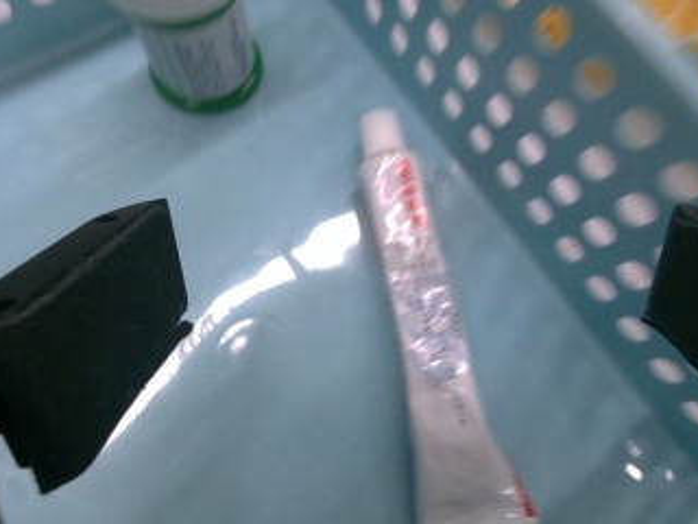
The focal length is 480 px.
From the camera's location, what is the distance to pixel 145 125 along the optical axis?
0.170 m

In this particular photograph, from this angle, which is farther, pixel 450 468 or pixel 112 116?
pixel 112 116

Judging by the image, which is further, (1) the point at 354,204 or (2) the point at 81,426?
(1) the point at 354,204

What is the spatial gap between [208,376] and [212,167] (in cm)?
7.0

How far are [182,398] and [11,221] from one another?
0.081 metres

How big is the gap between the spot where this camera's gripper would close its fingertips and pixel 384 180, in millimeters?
44

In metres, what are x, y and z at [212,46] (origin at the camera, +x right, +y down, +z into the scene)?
(-0.041, -0.065, 0.146)

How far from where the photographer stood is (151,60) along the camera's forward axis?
0.154 meters

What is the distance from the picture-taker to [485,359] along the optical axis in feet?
0.498

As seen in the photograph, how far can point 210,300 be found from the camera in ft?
0.508

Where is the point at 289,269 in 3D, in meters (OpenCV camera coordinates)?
(-0.019, 0.002, 0.158)

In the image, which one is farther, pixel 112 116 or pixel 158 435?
pixel 112 116

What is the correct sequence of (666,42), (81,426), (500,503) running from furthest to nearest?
(500,503), (666,42), (81,426)

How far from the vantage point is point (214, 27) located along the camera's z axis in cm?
14.0

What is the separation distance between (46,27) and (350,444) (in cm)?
17.4

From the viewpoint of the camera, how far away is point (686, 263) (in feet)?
0.243

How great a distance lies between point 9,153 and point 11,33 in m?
0.040

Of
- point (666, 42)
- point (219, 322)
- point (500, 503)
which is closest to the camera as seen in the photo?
point (666, 42)

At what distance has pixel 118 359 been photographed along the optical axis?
72 millimetres

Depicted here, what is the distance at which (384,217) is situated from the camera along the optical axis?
0.144 m

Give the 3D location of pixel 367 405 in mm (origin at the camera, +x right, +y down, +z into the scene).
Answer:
(6, 44, 147)

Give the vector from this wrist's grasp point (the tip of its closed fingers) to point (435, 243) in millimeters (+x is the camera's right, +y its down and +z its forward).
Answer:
(13, -1, 33)

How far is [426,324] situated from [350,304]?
3.0 centimetres

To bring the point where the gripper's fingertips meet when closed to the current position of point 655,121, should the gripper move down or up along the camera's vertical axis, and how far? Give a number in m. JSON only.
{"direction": "up", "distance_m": 0.025}

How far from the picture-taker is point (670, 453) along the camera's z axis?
0.473 feet

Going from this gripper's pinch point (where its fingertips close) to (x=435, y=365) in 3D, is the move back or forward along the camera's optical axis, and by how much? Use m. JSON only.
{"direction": "forward", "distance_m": 0.026}

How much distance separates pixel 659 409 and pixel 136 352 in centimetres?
15.2
